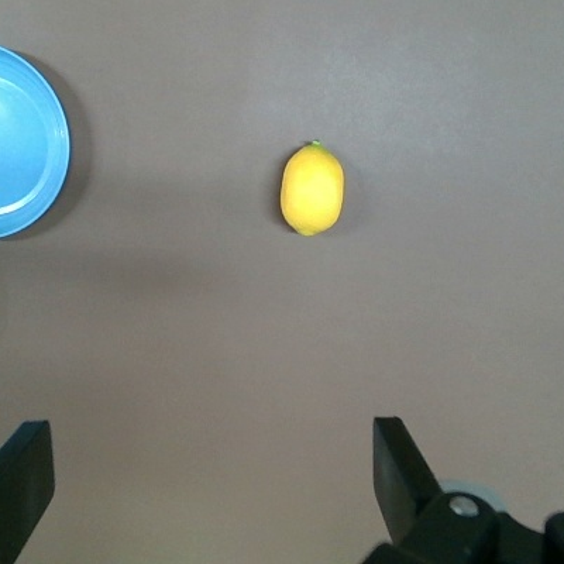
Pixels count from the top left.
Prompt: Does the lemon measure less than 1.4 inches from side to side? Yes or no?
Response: no

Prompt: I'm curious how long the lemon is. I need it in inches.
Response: 3.5 inches

